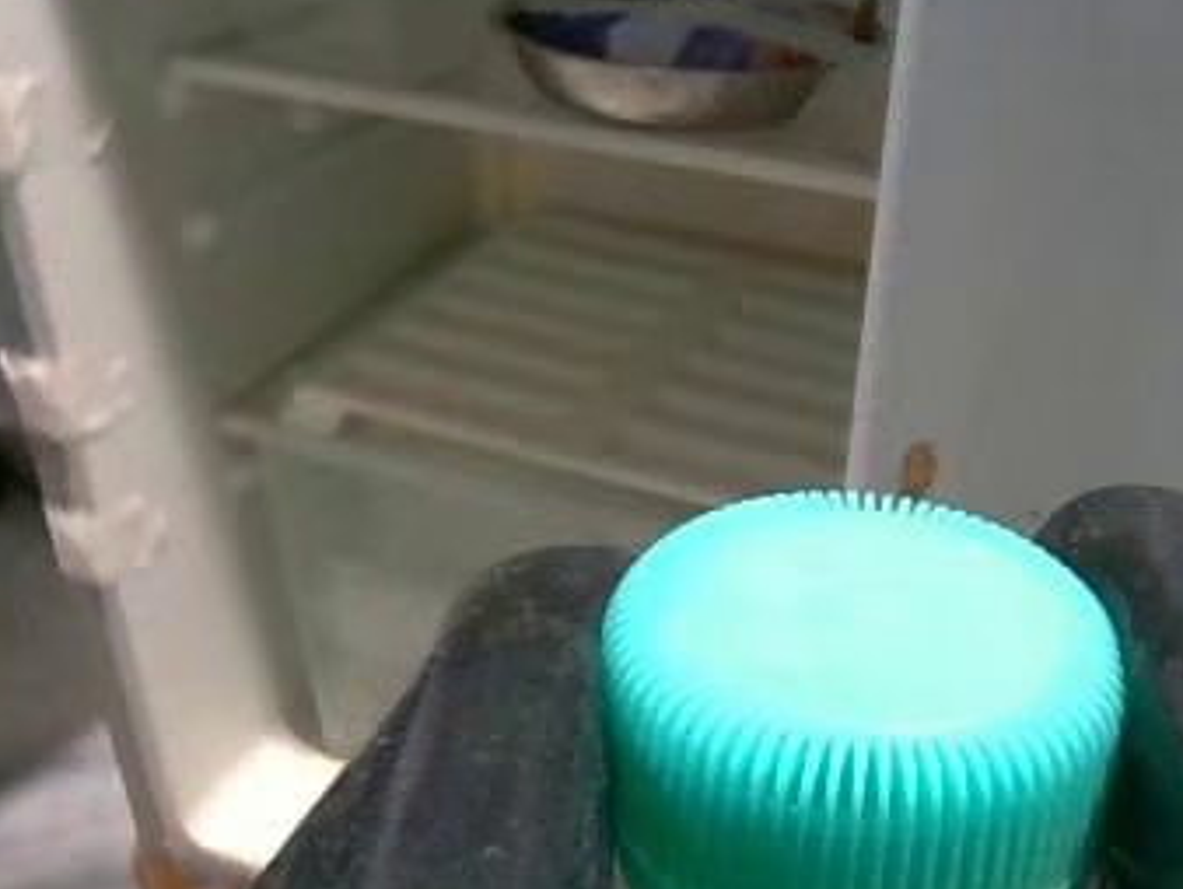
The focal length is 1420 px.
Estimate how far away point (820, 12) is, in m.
0.615
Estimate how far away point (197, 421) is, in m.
0.708
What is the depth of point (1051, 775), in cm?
7.0
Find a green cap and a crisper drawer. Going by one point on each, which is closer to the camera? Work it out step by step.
Green cap: pixel (862, 687), depth: about 7.2 cm
Crisper drawer: pixel (379, 530), depth: about 72.9 cm
Depths: 7.2 < 72.9
Answer: green cap
